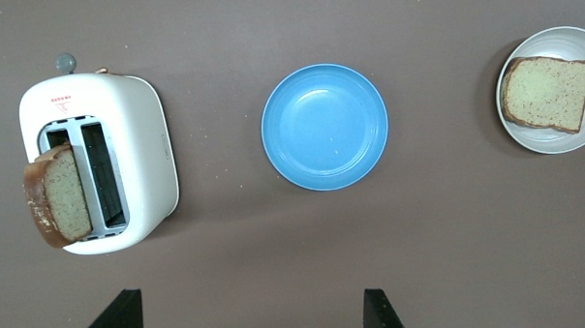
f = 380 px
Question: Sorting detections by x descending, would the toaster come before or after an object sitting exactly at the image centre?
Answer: after

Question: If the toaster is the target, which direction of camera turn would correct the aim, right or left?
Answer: left

